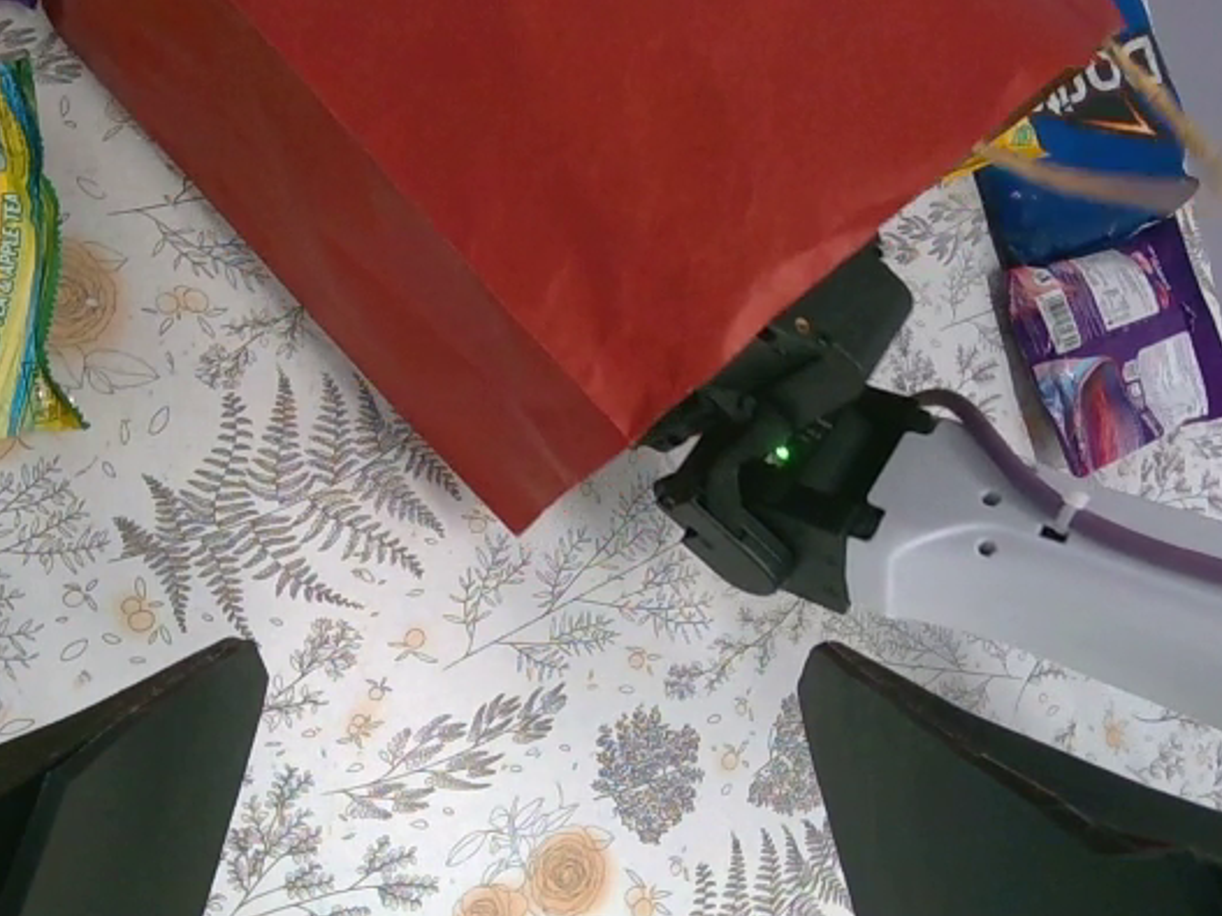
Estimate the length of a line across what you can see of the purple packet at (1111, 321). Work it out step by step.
Real size ~ 12.1 cm
Edge pixels: (1086, 255), (1157, 437)
Apparent size = sqrt((1157 - 1086)**2 + (437 - 255)**2) = 195 px
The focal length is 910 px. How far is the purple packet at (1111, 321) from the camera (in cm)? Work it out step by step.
Depth = focal length * real size / apparent size = 910 * 12.1 / 195 = 56.5 cm
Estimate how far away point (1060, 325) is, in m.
0.528
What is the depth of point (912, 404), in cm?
32.2
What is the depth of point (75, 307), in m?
0.333
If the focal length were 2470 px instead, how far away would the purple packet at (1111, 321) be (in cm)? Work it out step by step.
Depth = focal length * real size / apparent size = 2470 * 12.1 / 195 = 153.3 cm
